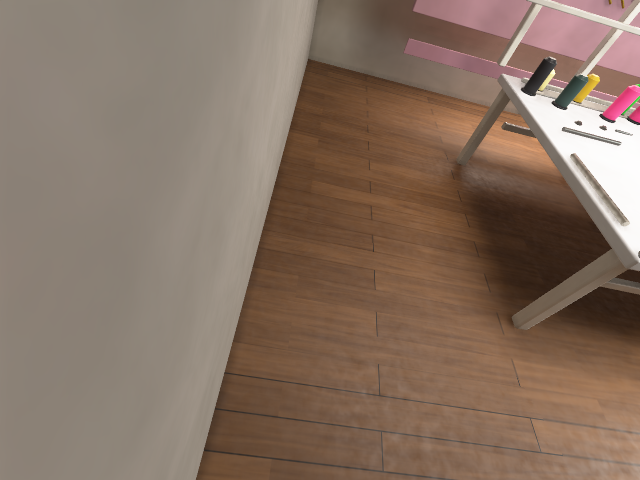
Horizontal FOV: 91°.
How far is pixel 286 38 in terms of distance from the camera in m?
1.19

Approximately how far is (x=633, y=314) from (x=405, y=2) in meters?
3.35

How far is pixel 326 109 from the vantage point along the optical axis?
301.7cm

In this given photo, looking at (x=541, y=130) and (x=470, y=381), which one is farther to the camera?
(x=541, y=130)

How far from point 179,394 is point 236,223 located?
1.446ft

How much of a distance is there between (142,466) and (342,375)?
1096mm

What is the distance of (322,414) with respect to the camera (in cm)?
133.8

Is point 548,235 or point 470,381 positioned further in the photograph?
point 548,235

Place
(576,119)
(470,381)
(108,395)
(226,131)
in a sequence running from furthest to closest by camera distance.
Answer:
1. (576,119)
2. (470,381)
3. (226,131)
4. (108,395)

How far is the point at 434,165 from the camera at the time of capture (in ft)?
9.16

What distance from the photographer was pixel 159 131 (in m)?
0.31

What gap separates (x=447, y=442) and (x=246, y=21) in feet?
5.41

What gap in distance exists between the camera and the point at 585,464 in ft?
4.72

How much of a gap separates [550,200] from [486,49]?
1.87 metres

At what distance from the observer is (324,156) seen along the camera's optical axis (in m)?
2.52

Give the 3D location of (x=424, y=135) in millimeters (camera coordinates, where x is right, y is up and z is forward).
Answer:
(1023, 1023, 3105)

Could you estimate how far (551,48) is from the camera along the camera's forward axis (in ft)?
8.99

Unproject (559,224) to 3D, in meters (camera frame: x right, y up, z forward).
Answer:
(1.980, 0.128, 2.622)

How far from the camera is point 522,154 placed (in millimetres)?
3298

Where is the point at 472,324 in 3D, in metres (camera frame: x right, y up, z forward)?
(0.864, -0.478, 1.796)

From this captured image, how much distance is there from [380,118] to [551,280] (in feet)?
6.63

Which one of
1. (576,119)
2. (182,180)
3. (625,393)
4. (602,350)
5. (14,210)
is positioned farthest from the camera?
(576,119)

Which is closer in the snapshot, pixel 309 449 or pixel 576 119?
pixel 309 449
